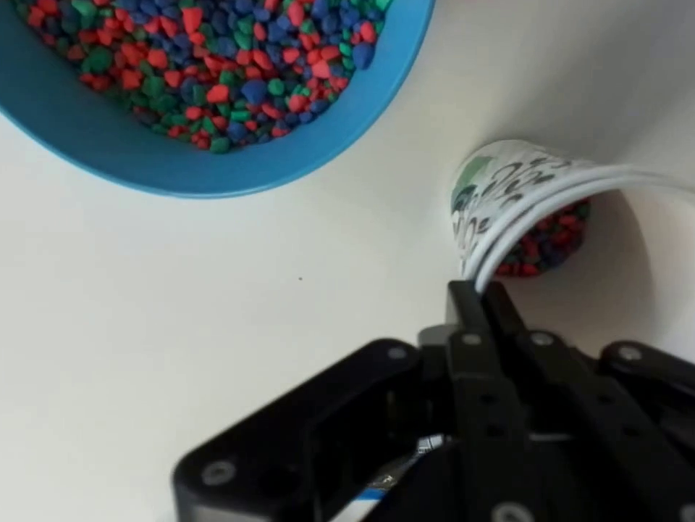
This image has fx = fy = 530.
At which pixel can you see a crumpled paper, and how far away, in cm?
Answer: Not in this picture
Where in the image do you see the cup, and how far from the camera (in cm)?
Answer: (622, 254), 21 centimeters
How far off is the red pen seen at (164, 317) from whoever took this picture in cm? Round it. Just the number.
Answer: Not in the image
